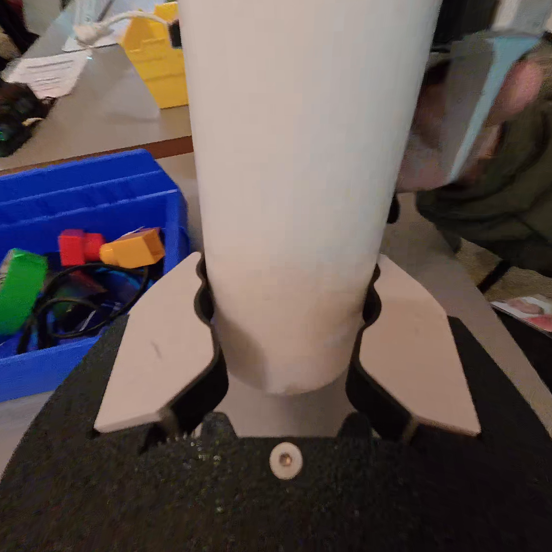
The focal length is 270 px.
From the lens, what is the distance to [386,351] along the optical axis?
74 mm

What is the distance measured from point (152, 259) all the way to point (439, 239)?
0.325 m

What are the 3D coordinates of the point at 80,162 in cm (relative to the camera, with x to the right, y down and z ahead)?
(-20.3, -11.9, 29.1)

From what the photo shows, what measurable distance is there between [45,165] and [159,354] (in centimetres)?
56.0

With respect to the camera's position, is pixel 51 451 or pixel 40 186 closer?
pixel 51 451

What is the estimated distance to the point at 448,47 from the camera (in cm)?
9.5

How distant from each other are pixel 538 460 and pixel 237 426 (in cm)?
21.8

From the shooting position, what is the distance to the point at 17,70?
0.710m

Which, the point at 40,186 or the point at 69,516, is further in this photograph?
the point at 40,186

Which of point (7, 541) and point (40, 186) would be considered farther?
point (40, 186)

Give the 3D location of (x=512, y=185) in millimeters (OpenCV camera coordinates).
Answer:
(192, -74, 210)

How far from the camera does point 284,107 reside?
6.3 centimetres

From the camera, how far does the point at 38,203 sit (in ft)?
1.028

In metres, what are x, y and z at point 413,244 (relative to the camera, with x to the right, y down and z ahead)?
(0.161, -0.036, 0.306)

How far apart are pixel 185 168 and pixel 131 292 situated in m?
0.230

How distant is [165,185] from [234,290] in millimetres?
275

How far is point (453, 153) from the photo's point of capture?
95mm

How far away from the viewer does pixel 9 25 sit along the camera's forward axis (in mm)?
2670

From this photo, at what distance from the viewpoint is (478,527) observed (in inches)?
1.57

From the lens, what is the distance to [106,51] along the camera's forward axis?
0.738 meters

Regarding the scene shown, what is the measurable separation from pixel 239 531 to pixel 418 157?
15.6 centimetres
